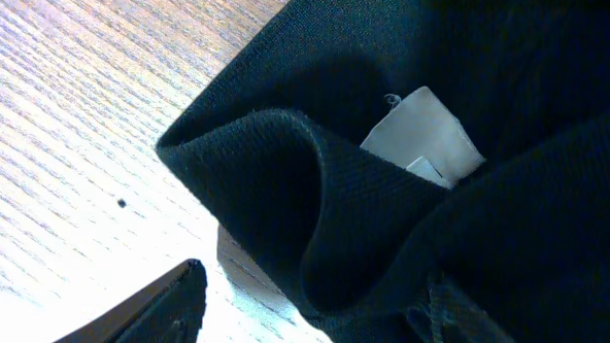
If we cropped this photo down to only its right half, would the part of the dark fabric at (517, 41) still be in it?
Answer:
yes
If this photo were flipped top to bottom, which half would the white tag at (418, 137) appear in, left or right?
Answer:
right
Would someone who claims the dark fabric at (517, 41) lies left of the image centre be mistaken?
Answer:
yes
